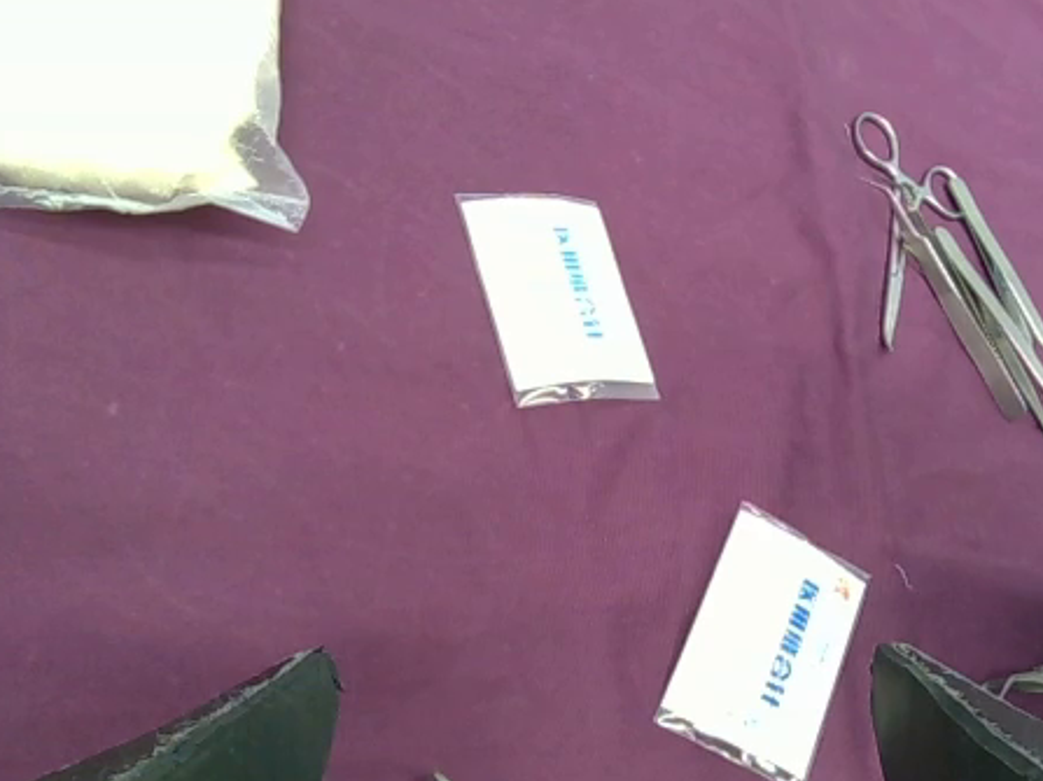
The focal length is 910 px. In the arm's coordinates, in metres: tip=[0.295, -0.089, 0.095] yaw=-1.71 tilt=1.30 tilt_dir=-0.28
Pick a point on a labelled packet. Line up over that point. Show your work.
Labelled packet: pixel (764, 642)
Spot straight below the gripper: (457, 741)
Error right in the picture ≈ 0.087 m
Error up in the picture ≈ 0.035 m
Picture right, in the arm's axes = (cos(yaw), sin(yaw)) = (cos(-1.71), sin(-1.71)) = (-0.139, -0.990)
Picture up, in the arm's axes = (-sin(yaw), cos(yaw)) = (0.990, -0.139)
Move = error right × picture right + error up × picture up = 0.087 × (-0.139, -0.990) + 0.035 × (0.990, -0.139) = (0.023, -0.091) m
Goal = tip + move = (0.295, -0.089) + (0.023, -0.091) = (0.318, -0.180) m
Length of the move = √(0.023² + (-0.091)²) = 0.094 m
Lined up to begin with (within 0.02 m)? 0.094 ≥ 0.02, so no
